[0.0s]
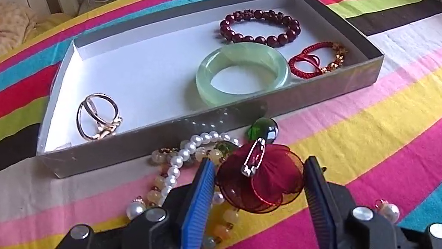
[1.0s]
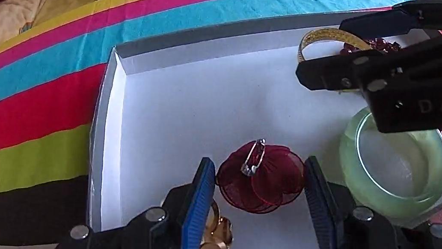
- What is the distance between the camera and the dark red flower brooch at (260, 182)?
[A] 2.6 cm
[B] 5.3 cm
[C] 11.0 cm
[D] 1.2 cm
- [C] 11.0 cm
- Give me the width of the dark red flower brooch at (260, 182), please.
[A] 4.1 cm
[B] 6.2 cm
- [A] 4.1 cm
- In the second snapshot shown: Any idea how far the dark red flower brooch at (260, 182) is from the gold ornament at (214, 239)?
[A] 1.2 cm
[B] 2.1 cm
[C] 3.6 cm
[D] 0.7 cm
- [C] 3.6 cm
